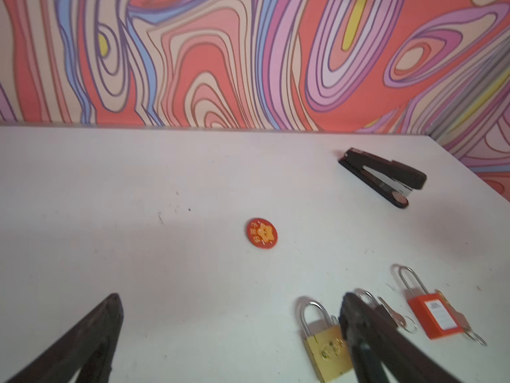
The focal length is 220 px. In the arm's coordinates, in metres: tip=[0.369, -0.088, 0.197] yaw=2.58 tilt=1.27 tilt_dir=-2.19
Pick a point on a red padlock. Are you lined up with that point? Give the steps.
Red padlock: at (439, 324)
Spot straight below the gripper: (192, 378)
Offset right in the picture ≈ 0.309 m
Offset up in the picture ≈ 0.052 m
Picture right, in the arm's axes = (cos(yaw), sin(yaw)) = (cos(2.58), sin(2.58)) = (-0.846, 0.533)
Picture up, in the arm's axes = (-sin(yaw), cos(yaw)) = (-0.533, -0.846)
Move = offset right · picture right + offset up · picture up = 0.309 · (-0.846, 0.533) + 0.052 · (-0.533, -0.846) = (-0.289, 0.121) m
Target = tip + move = (0.369, -0.088) + (-0.289, 0.121) = (0.080, 0.033) m
Distance to move = √((-0.289)² + 0.121²) = 0.313 m
Lined up (within 0.02 m)? 0.313 ≥ 0.02, so no
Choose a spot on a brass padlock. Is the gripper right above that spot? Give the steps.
Brass padlock: at (327, 347)
Spot straight below the gripper: (192, 378)
Offset right in the picture ≈ 0.144 m
Offset up in the picture ≈ 0.024 m
Picture right, in the arm's axes = (cos(yaw), sin(yaw)) = (cos(2.58), sin(2.58)) = (-0.846, 0.533)
Picture up, in the arm's axes = (-sin(yaw), cos(yaw)) = (-0.533, -0.846)
Move = offset right · picture right + offset up · picture up = 0.144 · (-0.846, 0.533) + 0.024 · (-0.533, -0.846) = (-0.135, 0.056) m
Target = tip + move = (0.369, -0.088) + (-0.135, 0.056) = (0.234, -0.032) m
Distance to move = √((-0.135)² + 0.056²) = 0.146 m
Lined up (within 0.02 m)? 0.146 ≥ 0.02, so no
